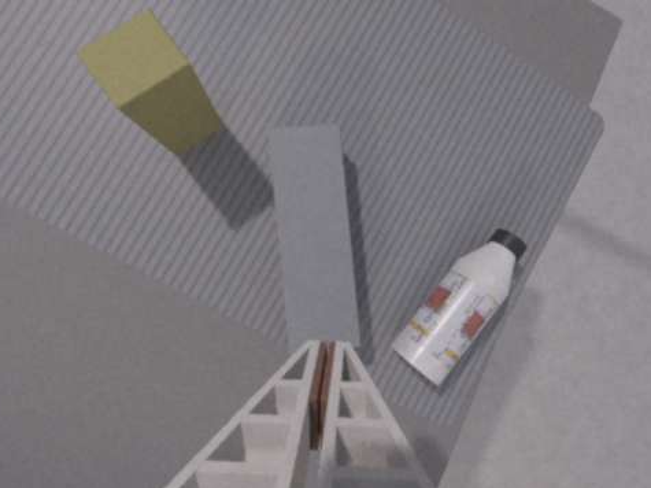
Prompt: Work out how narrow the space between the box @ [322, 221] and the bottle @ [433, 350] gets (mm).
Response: 30 millimetres.

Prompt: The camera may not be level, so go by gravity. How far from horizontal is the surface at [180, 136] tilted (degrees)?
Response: 90 degrees.

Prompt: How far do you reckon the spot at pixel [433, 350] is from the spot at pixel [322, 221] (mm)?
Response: 131 millimetres.

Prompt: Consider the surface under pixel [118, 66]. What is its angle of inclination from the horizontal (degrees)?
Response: 0 degrees.

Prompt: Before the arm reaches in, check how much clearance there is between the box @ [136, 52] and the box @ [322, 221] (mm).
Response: 40 millimetres.

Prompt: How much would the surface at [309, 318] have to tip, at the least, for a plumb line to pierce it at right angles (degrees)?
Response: 0 degrees.

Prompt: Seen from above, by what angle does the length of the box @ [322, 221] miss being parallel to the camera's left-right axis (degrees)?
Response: 84 degrees.

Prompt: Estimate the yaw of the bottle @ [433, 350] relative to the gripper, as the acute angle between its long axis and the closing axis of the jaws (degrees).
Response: 52 degrees.

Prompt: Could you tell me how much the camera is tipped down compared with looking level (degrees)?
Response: 85 degrees.

